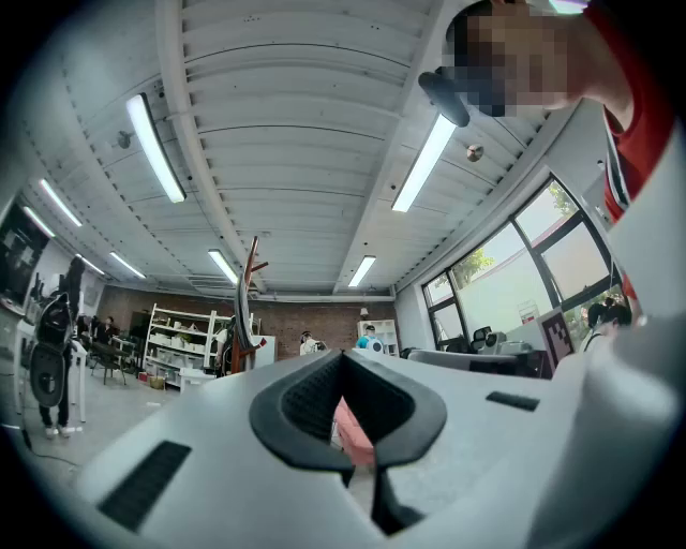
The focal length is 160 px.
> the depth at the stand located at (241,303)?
Roughly 0.58 m from the viewpoint.
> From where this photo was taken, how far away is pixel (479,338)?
1.95 m, roughly.
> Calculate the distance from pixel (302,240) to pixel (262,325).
About 2.67 m.
